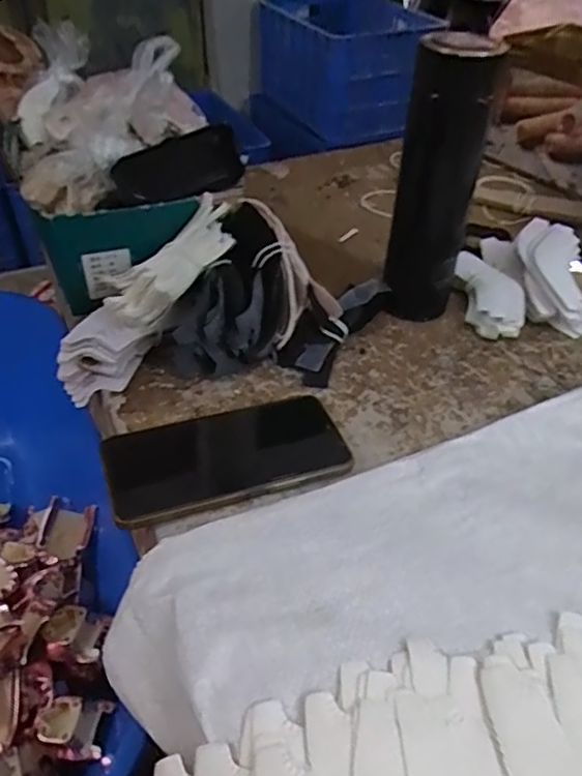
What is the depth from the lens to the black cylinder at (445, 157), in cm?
51.1
